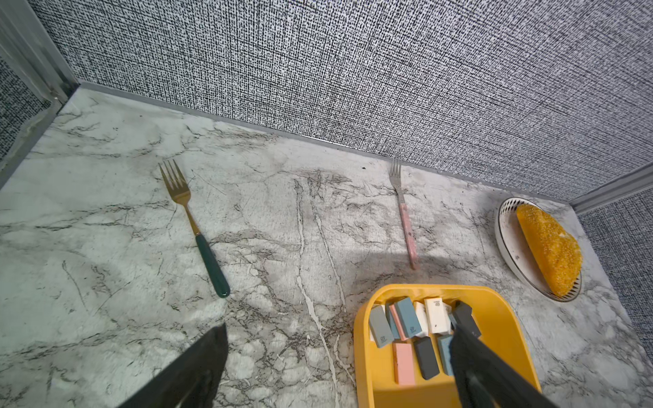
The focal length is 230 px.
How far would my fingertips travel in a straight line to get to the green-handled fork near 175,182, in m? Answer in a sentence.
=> The Euclidean distance from the gripper fingertips to the green-handled fork near 175,182 is 0.32 m.
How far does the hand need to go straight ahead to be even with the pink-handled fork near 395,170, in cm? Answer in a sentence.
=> Along the gripper's pointing direction, the pink-handled fork near 395,170 lies ahead of the fingertips by 38 cm.
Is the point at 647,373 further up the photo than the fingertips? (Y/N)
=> N.
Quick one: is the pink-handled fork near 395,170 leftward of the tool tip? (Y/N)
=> N
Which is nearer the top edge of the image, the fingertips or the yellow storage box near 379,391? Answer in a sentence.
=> The fingertips are nearer the top of the image than the yellow storage box near 379,391.
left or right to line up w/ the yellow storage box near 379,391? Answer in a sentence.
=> To reach the yellow storage box near 379,391, the hand has to go right.
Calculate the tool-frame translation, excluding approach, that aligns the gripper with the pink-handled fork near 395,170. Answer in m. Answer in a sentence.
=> Aligning the claw with the pink-handled fork near 395,170 in the gripper's own frame takes 0.13 m right and 0.06 m down.
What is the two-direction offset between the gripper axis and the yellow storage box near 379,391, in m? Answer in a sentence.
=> Aligning the claw with the yellow storage box near 379,391 in the gripper's own frame takes 0.06 m right and 0.23 m down.
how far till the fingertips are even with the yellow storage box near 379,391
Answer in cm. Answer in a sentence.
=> The gripper's remaining advance to be level with the yellow storage box near 379,391 is 9 cm.
